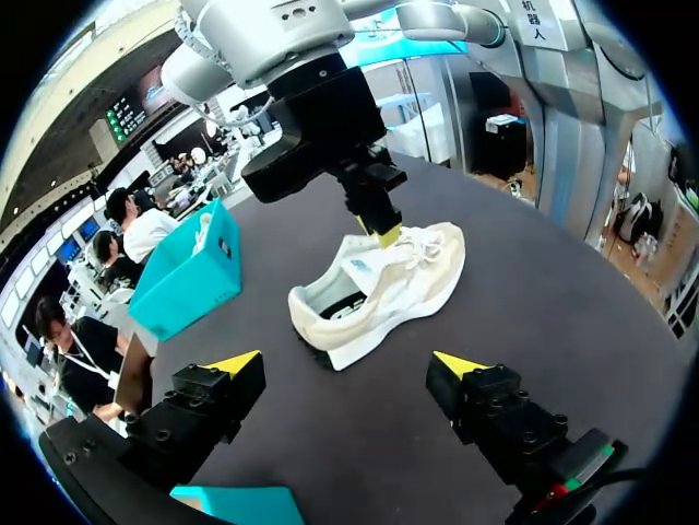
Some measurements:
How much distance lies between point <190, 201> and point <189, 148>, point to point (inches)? 204.0 in
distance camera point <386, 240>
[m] 0.229 m
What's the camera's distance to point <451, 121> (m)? 1.526 m
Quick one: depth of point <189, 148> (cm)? 486.5 cm
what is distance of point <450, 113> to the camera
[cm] 146.4 cm
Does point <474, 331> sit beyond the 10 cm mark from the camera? Yes
